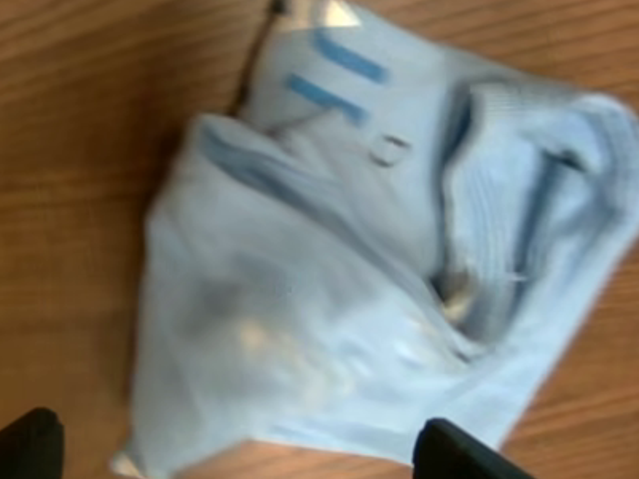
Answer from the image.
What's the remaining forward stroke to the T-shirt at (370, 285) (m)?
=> About 0.12 metres.
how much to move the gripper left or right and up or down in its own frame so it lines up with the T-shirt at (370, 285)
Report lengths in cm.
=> 5 centimetres right, 3 centimetres down.
